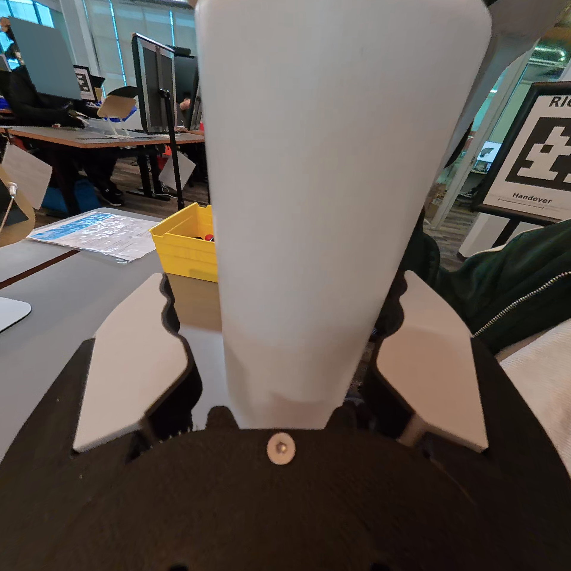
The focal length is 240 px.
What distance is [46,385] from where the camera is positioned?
0.30 metres

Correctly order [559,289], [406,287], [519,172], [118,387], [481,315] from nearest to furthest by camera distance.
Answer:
[118,387] → [406,287] → [559,289] → [481,315] → [519,172]

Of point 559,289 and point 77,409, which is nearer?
point 77,409

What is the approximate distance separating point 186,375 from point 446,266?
121.78 inches

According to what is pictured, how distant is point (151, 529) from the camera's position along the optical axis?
0.04 metres

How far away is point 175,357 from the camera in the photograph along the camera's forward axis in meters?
0.07

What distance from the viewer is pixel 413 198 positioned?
6.5 centimetres

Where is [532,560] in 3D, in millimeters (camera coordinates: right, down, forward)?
(41, 46, 40)

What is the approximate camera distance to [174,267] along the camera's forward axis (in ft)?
1.69

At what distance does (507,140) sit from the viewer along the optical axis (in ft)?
2.15

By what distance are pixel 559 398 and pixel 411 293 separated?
253mm

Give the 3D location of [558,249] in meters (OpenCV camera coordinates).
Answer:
(0.293, -0.039, 0.258)

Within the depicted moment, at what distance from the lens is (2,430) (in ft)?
0.83

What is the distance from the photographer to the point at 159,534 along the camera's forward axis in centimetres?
4.0

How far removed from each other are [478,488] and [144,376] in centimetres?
8.3

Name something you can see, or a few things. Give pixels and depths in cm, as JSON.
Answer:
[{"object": "dark green zipped sleeve", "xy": [509, 278], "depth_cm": 28.7}, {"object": "printed sheet", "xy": [92, 235], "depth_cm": 61.9}, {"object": "bottle", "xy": [312, 191], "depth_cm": 5.7}, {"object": "yellow bin", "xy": [185, 247], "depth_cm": 47.5}]

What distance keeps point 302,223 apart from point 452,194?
14.037ft

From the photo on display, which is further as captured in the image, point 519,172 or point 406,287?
point 519,172
